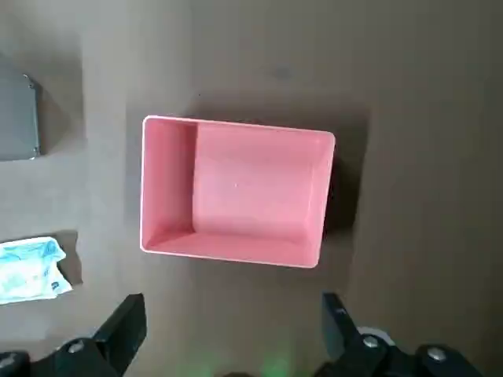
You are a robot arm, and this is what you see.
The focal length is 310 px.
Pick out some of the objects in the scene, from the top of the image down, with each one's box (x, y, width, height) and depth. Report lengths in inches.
1. gray box: [0, 56, 40, 105], 22.1 in
2. pink plastic bin: [141, 115, 194, 153], 24.5 in
3. blue white plastic packet: [0, 236, 72, 68], 25.8 in

